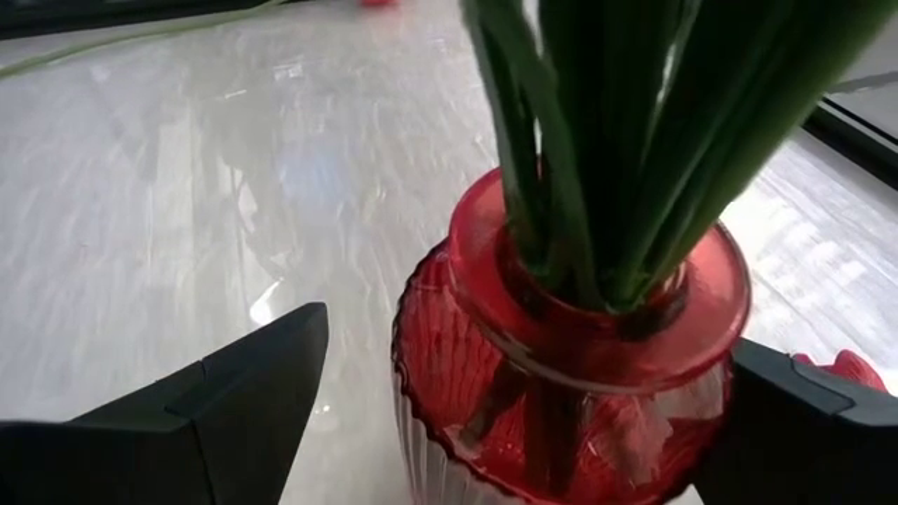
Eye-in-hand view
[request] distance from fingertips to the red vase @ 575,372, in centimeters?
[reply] ~5.0 cm.
